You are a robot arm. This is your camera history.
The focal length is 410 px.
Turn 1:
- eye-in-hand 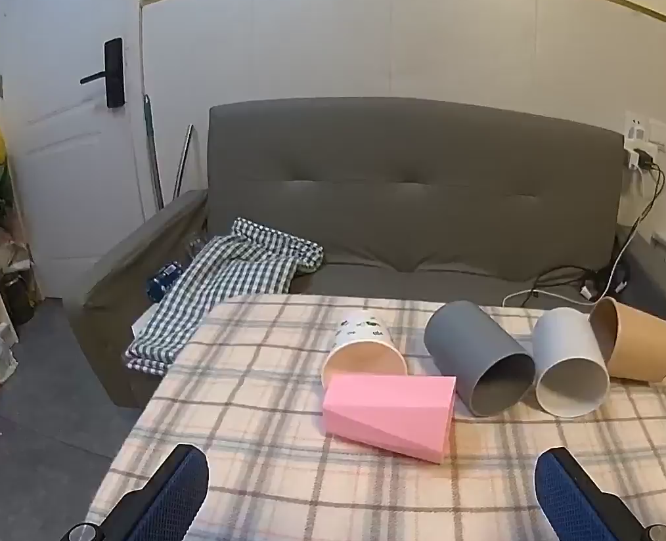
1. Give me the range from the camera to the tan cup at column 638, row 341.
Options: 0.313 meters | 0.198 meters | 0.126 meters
0.313 meters
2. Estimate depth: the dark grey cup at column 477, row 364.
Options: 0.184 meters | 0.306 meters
0.306 meters
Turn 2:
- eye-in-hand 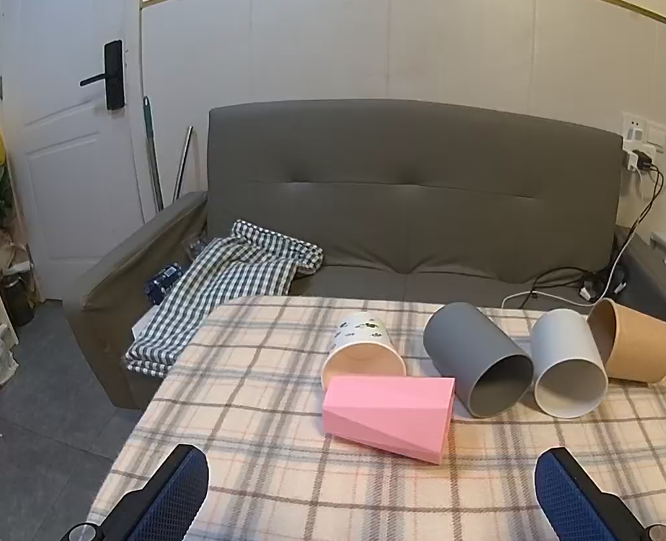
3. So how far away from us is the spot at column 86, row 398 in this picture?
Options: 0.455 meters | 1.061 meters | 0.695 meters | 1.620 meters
1.061 meters
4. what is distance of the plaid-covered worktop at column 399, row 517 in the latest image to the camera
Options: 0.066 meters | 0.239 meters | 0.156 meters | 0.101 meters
0.239 meters
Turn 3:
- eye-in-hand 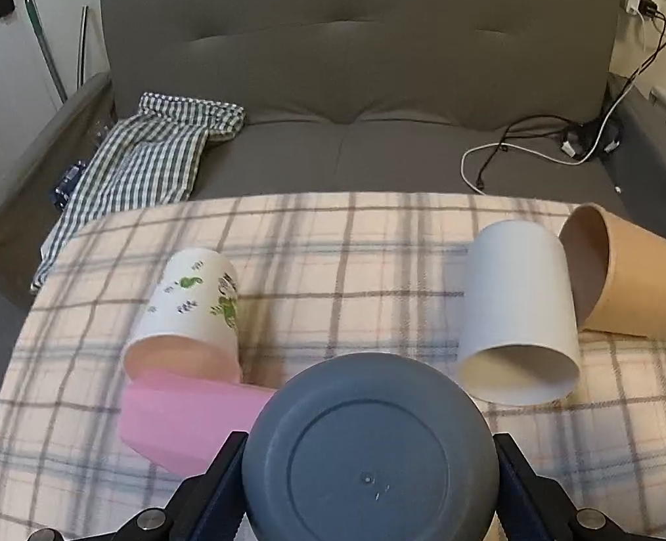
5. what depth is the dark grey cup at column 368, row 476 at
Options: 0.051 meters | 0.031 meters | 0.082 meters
0.082 meters
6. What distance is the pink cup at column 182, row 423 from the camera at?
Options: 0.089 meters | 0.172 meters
0.172 meters
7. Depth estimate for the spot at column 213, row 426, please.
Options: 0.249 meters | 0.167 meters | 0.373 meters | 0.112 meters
0.167 meters
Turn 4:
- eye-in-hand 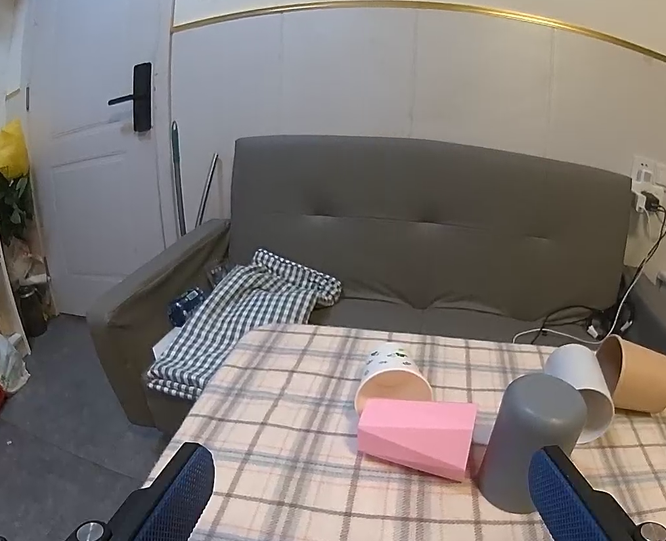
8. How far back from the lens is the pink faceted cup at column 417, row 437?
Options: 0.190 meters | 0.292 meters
0.292 meters
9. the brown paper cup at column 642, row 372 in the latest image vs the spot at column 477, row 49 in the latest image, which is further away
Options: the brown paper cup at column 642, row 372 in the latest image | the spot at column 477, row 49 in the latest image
the spot at column 477, row 49 in the latest image
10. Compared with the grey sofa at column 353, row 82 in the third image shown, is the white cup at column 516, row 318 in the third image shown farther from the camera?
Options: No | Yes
No
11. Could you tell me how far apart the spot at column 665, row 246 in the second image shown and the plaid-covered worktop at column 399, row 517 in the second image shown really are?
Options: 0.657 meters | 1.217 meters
1.217 meters
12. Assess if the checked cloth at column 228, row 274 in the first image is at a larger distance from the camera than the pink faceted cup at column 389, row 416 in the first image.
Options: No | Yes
Yes
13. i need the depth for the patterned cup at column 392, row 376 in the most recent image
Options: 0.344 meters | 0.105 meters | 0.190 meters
0.344 meters
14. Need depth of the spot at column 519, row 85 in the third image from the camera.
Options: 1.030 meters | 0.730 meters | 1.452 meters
0.730 meters
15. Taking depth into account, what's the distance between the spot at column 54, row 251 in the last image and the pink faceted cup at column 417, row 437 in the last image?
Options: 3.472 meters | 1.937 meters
1.937 meters
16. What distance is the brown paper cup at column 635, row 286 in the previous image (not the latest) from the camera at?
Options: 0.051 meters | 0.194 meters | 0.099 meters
0.194 meters
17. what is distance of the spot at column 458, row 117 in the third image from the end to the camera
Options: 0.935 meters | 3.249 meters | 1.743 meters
0.935 meters
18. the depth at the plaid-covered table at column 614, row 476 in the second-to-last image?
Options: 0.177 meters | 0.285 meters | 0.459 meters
0.177 meters
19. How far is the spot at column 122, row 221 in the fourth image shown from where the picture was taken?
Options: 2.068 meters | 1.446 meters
1.446 meters
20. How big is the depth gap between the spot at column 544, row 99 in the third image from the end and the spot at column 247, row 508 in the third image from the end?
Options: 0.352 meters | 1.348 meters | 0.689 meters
0.689 meters
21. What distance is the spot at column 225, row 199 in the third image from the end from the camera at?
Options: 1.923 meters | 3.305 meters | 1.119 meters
1.119 meters
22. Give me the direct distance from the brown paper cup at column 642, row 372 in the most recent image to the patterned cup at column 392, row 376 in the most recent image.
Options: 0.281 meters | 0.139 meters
0.281 meters
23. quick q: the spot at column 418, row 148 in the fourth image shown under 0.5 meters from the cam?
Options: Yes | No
No
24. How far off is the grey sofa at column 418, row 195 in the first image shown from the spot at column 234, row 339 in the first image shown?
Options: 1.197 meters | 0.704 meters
0.704 meters
